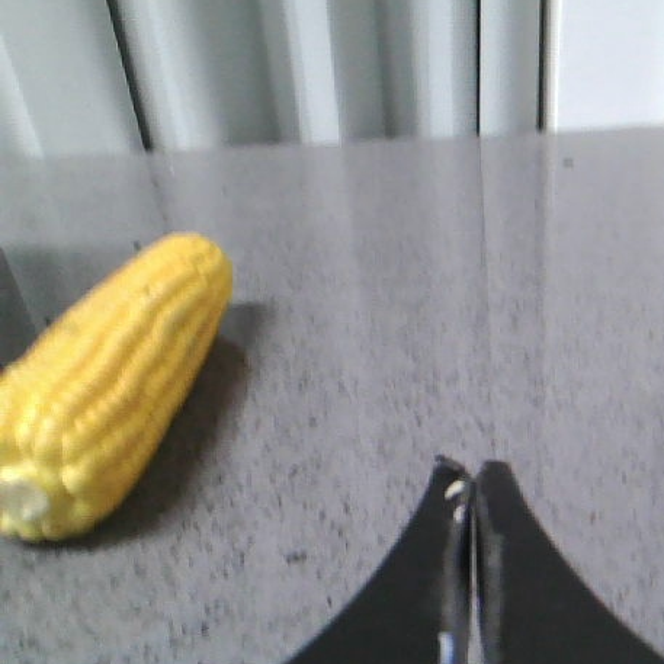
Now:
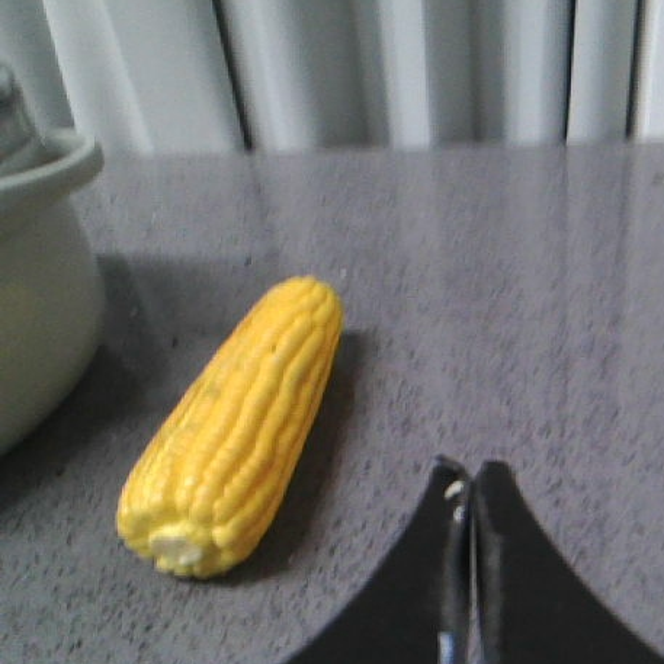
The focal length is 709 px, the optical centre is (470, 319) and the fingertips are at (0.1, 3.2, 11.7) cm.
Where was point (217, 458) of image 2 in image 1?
[69, 390]
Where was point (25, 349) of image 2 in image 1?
out of view
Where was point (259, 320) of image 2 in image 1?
[132, 267]
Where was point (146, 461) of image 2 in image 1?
out of view
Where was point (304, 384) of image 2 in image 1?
[182, 329]
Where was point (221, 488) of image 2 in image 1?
[73, 423]
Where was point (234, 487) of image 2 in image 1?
[89, 423]
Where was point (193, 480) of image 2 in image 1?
[38, 411]
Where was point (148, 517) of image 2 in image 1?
out of view
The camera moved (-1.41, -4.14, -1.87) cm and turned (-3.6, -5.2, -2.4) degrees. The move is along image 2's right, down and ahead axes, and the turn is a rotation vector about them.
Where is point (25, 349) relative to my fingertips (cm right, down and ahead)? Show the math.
Match in image 1: out of view, so can't triangulate
Depth ≈ 28.0 cm
Right of the camera ≈ -17.4 cm
Down from the camera ≈ 1.2 cm
From the fingertips = (right, down, depth) - fingertips = (-17.4, 1.2, 28.0) - (0.1, 3.2, 11.7) = (-17.5, -2.0, 16.3) cm
Between the fingers? no
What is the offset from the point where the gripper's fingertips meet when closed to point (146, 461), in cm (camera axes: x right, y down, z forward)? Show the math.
Match in image 1: out of view, so can't triangulate
Depth ≈ 23.8 cm
Right of the camera = (x - centre x) × depth / focal length = (146 - 470) × 23.8 / 709 = -10.9 cm
Down from the camera = (y - centre y) × depth / focal length = (461 - 319) × 23.8 / 709 = 4.8 cm
From the fingertips = (right, down, depth) - fingertips = (-10.9, 4.8, 23.8) - (0.1, 3.2, 11.7) = (-11.0, 1.6, 12.1) cm
Between the fingers? no
